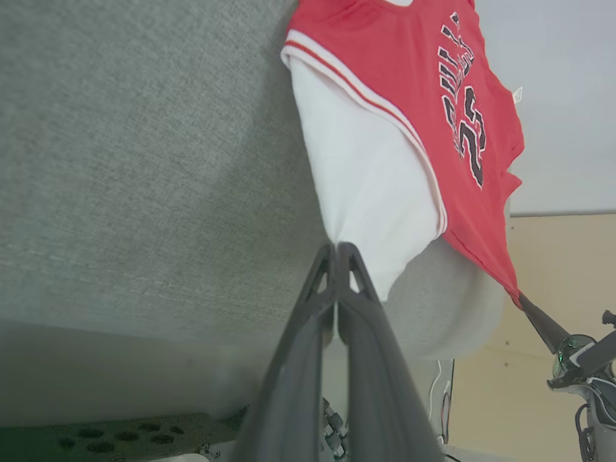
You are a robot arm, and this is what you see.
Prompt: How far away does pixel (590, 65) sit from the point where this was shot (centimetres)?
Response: 61.7 cm

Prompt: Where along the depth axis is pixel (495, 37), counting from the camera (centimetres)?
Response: 61.2 cm

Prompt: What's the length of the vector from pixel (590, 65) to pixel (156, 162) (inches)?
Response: 35.7 in

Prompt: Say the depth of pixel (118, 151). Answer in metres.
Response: 0.121 m

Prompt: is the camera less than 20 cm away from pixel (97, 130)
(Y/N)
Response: Y

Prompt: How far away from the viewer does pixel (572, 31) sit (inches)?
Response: 22.4 in

